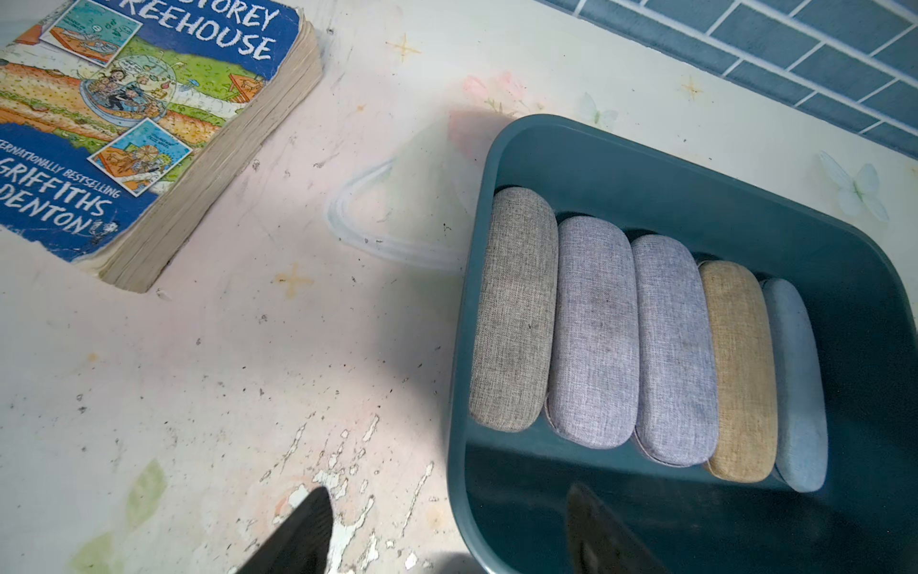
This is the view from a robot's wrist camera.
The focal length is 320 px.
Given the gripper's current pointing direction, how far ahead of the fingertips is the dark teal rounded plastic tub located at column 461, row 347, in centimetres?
6.8 centimetres ahead.
